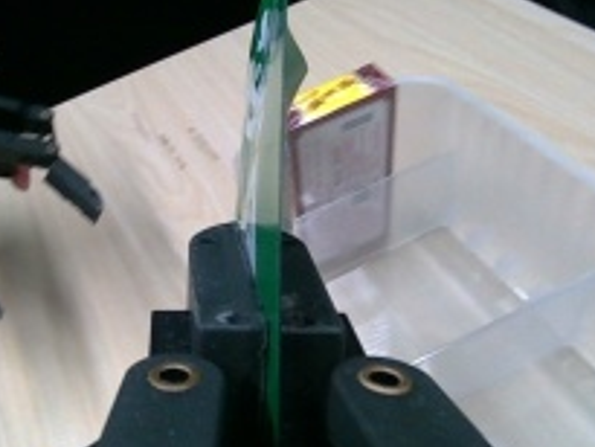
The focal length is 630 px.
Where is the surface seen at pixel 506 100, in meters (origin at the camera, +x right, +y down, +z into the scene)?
(0.151, -0.091, 0.503)

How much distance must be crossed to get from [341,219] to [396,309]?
6.3 cm

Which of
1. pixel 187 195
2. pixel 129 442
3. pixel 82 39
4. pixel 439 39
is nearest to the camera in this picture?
pixel 129 442

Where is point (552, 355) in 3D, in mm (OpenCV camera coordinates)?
(129, 68, 353)

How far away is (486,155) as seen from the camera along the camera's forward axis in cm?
36.5

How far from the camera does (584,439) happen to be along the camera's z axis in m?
0.323

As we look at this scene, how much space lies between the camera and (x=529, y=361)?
1.134 ft

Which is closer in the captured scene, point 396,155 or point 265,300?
point 265,300

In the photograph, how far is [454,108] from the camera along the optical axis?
0.371 m

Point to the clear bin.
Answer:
(581,314)

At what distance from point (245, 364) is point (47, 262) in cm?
38.7

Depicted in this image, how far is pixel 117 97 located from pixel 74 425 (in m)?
0.321

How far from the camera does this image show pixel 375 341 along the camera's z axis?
36.6cm

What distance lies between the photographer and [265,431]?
7.9cm

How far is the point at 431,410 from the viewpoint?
0.068m

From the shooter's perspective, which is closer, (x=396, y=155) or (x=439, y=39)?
(x=396, y=155)

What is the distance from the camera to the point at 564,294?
311mm
